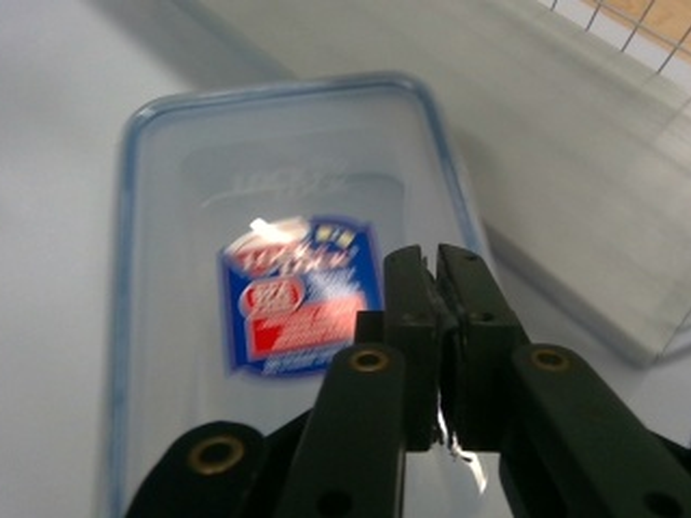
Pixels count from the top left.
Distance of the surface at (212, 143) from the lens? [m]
Its depth is about 0.176 metres.

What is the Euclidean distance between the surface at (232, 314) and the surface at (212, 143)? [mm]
About 65 millimetres.

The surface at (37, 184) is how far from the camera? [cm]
Depth: 26.2 centimetres.

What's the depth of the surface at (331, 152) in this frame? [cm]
The surface at (331, 152) sits about 17.7 centimetres away.

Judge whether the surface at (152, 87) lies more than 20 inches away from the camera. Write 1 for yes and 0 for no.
0

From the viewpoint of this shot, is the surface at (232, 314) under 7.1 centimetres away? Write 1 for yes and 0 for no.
0

